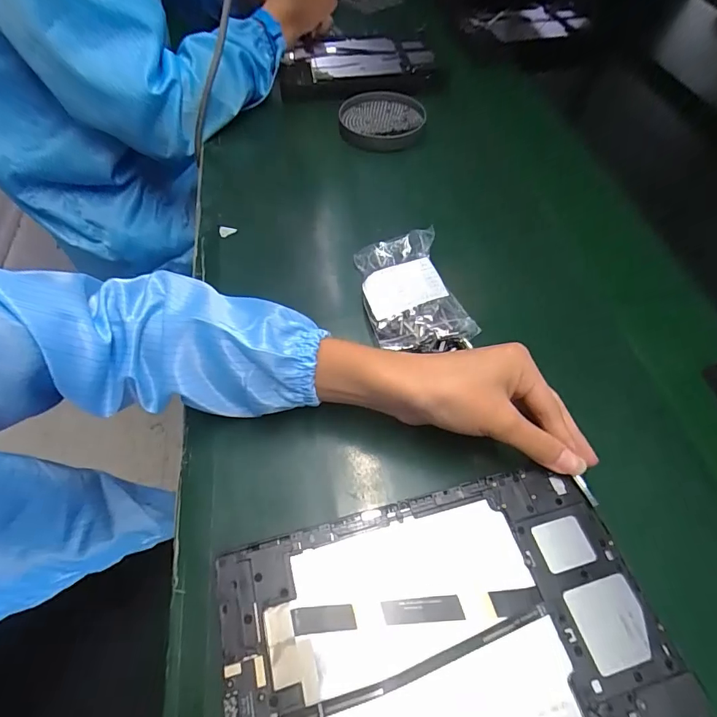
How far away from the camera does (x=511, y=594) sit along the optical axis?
0.249 m

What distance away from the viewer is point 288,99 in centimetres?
66.0

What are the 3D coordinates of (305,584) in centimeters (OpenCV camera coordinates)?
(-3.1, 13.3, 25.1)

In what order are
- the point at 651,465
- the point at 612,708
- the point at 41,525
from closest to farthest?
the point at 612,708, the point at 41,525, the point at 651,465

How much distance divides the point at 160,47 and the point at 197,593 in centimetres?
56.7

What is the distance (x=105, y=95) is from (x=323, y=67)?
1.085 feet

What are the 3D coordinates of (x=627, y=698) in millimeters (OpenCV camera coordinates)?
(140, 177, 222)

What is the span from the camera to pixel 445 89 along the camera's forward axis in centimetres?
66.7

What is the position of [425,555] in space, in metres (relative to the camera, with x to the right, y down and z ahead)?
(0.041, 0.121, 0.262)

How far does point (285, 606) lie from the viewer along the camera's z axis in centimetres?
24.4

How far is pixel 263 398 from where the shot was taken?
303 millimetres

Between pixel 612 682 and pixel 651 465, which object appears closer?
pixel 612 682

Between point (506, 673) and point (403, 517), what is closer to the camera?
point (506, 673)

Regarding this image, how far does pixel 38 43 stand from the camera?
0.466 m

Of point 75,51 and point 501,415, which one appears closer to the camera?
point 501,415

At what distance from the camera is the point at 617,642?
0.780ft

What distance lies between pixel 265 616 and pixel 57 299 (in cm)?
23.5

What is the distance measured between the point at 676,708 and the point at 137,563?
1.192 feet

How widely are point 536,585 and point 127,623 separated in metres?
0.308

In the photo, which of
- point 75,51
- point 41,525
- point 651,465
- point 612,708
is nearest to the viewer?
point 612,708

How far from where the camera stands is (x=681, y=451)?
0.363 meters

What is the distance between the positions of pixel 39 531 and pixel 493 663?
302 mm

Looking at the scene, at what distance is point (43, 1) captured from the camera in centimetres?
44.7
